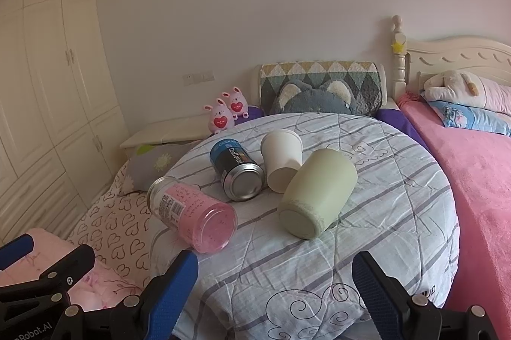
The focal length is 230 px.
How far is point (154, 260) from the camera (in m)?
0.314
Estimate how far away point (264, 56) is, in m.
1.261
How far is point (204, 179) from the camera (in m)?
0.411
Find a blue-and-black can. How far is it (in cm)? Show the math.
Pixel: (241, 176)
Opposite edges: (219, 176), (253, 160)
Size in the image = sqrt((253 - 219)^2 + (176 - 160)^2) = 38 px
True size ≈ 5.4 cm
Depth = focal length * true size / size in the image = 230 * 5.4 / 38 = 32.7 cm
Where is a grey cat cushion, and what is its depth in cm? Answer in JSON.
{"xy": [297, 96], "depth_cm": 106.4}
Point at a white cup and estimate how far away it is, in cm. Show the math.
Pixel: (281, 145)
Opposite edges: (264, 164), (301, 157)
Size in the image = sqrt((301 - 264)^2 + (164 - 157)^2) = 38 px
True size ≈ 5.8 cm
Depth = focal length * true size / size in the image = 230 * 5.8 / 38 = 35.1 cm
